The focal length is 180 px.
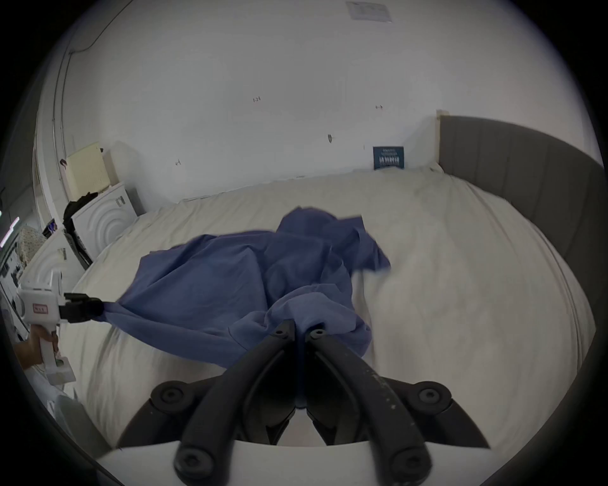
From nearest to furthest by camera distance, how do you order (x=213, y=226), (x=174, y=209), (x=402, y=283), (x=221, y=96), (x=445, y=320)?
(x=445, y=320) < (x=402, y=283) < (x=213, y=226) < (x=221, y=96) < (x=174, y=209)

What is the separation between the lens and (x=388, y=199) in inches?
19.05

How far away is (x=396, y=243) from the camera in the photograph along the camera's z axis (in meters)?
0.321

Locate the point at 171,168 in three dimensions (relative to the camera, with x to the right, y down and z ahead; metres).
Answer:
(-0.923, -0.521, 0.954)

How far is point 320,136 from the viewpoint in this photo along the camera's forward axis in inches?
32.06

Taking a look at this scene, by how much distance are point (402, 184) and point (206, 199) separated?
0.930 m

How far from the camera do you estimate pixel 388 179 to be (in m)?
0.648

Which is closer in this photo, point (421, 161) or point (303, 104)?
point (303, 104)

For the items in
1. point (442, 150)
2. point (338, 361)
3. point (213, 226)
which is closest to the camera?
point (338, 361)

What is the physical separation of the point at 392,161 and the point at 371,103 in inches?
13.10

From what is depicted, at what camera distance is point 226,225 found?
1.679 ft

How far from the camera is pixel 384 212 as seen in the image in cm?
42.2

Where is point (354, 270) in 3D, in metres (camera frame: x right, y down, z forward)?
(0.079, 0.043, 0.276)

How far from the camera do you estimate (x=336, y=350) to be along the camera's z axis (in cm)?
7.3

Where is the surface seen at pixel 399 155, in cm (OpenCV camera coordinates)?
(51.5, -47.8, 81.4)

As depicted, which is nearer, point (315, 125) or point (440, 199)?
point (440, 199)

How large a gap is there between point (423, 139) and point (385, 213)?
0.741 m

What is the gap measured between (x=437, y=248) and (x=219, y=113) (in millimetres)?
1133

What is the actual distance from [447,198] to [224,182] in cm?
111.8

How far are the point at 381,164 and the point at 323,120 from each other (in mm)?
388

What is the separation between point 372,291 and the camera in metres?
0.249

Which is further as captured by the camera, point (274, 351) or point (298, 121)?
point (298, 121)

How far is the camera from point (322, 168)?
2.993 ft
